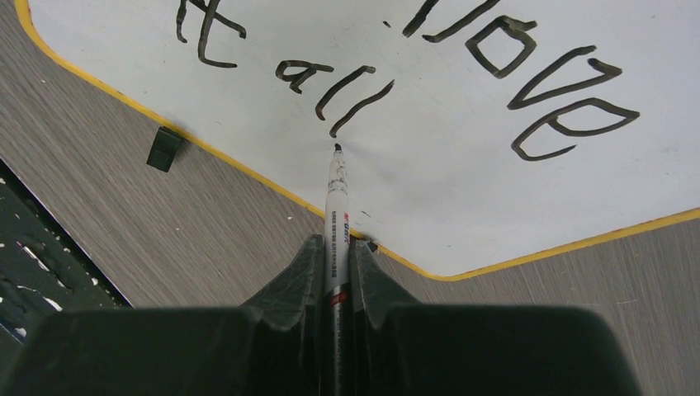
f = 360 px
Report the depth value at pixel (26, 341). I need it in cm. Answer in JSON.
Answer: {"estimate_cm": 23.7}
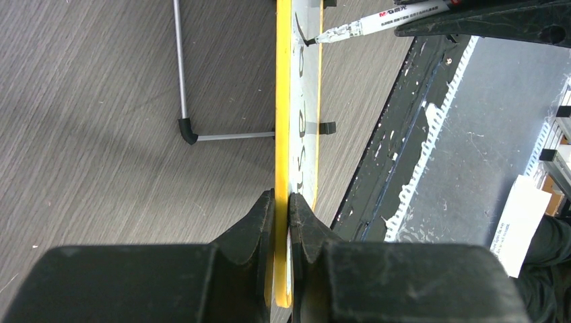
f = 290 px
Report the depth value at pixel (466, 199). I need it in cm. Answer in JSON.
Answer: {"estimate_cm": 54.6}
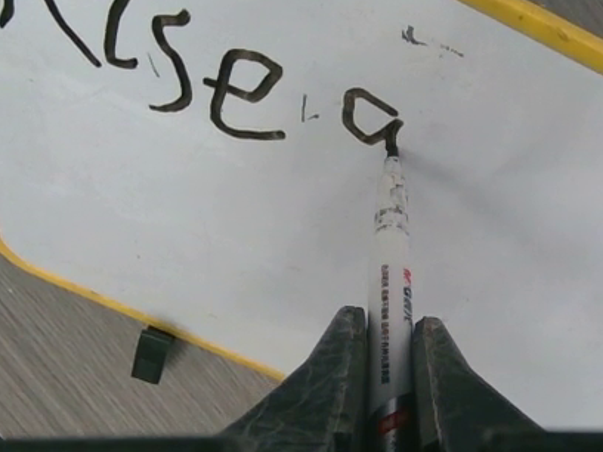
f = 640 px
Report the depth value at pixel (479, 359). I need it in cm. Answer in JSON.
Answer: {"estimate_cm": 23.5}
